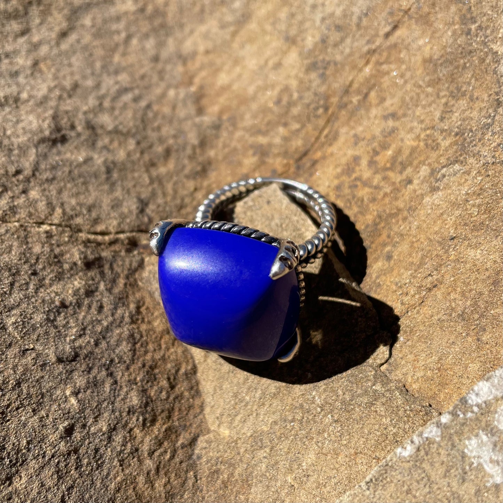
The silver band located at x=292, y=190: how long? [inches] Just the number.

0.8

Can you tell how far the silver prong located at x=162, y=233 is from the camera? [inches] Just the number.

3.8

